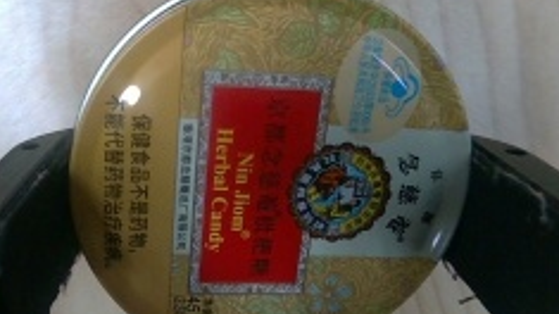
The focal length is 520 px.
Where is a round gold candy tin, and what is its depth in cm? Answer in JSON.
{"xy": [272, 146], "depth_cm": 8.2}
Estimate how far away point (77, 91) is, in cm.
12.7
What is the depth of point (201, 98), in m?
0.08
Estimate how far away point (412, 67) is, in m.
0.08
